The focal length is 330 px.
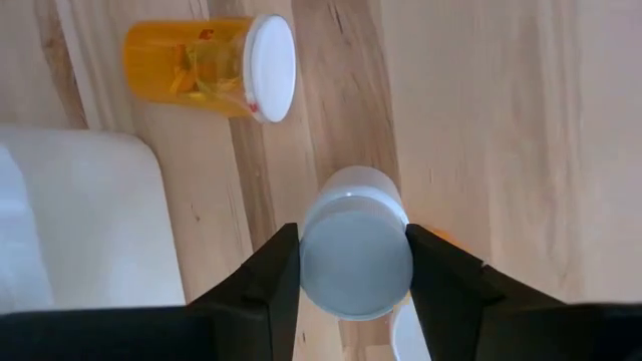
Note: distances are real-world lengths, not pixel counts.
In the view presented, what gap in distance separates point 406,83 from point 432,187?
5.6cm

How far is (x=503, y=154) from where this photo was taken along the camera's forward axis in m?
0.17

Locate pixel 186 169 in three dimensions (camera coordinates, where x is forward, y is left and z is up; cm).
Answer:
(19.1, 8.3, 0.7)

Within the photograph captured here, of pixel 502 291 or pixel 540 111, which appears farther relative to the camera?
pixel 540 111

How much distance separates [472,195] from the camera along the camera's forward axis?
0.17 metres

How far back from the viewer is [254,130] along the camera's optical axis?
0.18 m

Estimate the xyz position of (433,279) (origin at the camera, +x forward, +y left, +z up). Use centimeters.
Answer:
(7.9, -2.6, -2.4)

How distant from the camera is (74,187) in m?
0.13

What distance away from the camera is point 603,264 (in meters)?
0.17

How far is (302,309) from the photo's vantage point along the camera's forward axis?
7.76 inches

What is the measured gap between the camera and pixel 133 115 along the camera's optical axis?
189 mm

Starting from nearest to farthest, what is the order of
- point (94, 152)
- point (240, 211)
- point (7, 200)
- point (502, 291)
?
1. point (502, 291)
2. point (7, 200)
3. point (94, 152)
4. point (240, 211)

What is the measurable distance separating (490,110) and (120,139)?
19.3 cm

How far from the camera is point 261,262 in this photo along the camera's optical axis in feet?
0.25

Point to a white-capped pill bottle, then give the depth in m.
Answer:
(357, 254), 0.101 m

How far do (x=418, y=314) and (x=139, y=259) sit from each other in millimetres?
143

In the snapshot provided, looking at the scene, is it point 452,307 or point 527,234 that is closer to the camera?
point 452,307
